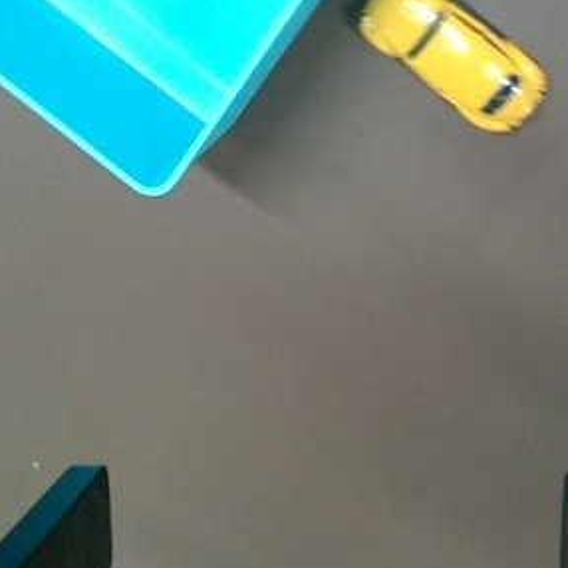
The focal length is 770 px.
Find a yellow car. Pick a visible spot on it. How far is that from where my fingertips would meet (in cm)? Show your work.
Where the fingertips would meet: pixel (337, 515), depth ≈ 16.4 cm
Yellow car: pixel (412, 18), depth ≈ 40.3 cm
Ahead = object depth - fingertip depth = 40.3 - 16.4 = 23.9 cm
Right of the fingertips ≈ 2.4 cm
Down from the fingertips ≈ -17.0 cm
Total distance = sqrt(ahead^2 + right^2 + down^2) = sqrt(23.9^2 + 2.4^2 + (-17.0)^2) = 29.4 cm
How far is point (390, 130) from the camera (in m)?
0.452
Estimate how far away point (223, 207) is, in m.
0.481
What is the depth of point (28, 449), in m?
0.562
